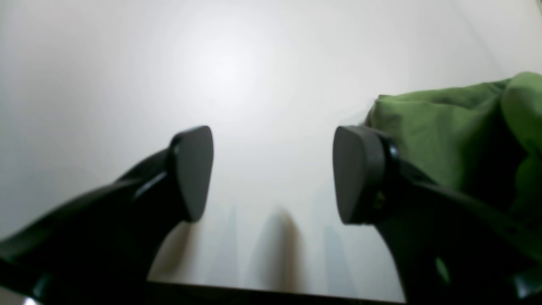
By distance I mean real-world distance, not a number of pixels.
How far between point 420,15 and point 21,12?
0.350 metres

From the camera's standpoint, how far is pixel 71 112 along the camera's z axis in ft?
0.472

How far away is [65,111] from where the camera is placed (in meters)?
0.143

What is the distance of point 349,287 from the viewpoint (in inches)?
6.78

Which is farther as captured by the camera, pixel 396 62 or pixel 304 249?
pixel 396 62

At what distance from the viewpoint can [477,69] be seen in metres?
0.265

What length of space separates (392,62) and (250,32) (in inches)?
5.59

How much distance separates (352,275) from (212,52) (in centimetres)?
20.2

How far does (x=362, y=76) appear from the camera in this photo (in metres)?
0.213

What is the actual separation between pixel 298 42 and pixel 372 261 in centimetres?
19.2

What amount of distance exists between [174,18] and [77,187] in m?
0.137

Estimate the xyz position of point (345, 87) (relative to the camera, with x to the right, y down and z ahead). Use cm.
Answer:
(6.3, -6.1, 20.6)

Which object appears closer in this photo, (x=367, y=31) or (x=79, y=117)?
(x=79, y=117)

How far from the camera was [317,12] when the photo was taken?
8.41 inches

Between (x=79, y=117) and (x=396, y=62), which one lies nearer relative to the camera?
(x=79, y=117)

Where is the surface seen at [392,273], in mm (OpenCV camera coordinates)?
(94, 95, 184)

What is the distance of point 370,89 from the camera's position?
21.4 centimetres

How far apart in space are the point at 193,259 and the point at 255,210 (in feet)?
0.165

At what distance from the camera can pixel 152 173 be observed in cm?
7.0

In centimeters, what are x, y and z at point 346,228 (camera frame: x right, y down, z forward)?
(5.5, 5.8, 18.1)

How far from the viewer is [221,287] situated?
149 millimetres
